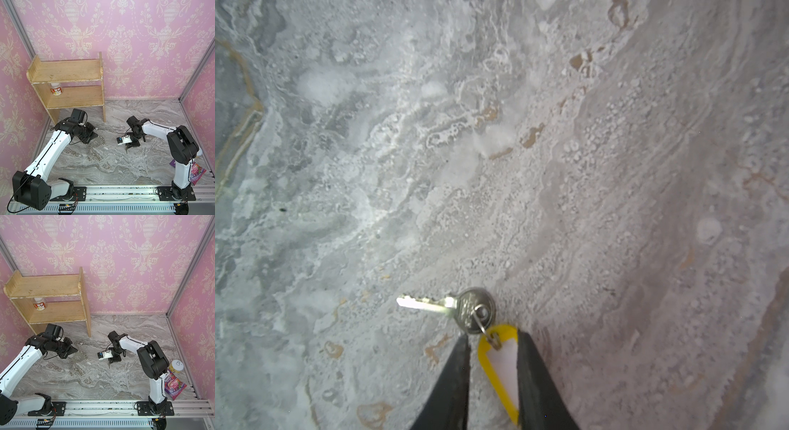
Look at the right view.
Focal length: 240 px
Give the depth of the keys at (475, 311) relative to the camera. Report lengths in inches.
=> 4.2
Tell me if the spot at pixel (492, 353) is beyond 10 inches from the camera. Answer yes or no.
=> no
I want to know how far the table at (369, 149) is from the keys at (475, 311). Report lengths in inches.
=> 3.2
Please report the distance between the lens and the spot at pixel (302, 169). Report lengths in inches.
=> 4.0
